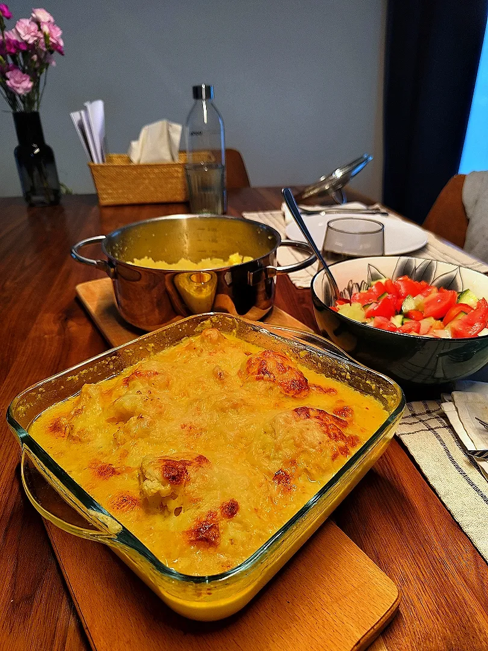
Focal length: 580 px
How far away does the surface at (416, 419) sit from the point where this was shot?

around 58.6 cm

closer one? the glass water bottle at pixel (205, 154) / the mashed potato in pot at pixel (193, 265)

the mashed potato in pot

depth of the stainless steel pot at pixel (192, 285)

around 65.8 cm

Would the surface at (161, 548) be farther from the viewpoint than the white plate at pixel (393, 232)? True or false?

false

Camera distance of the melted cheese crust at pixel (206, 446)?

around 48.2 cm

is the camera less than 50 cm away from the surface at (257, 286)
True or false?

false

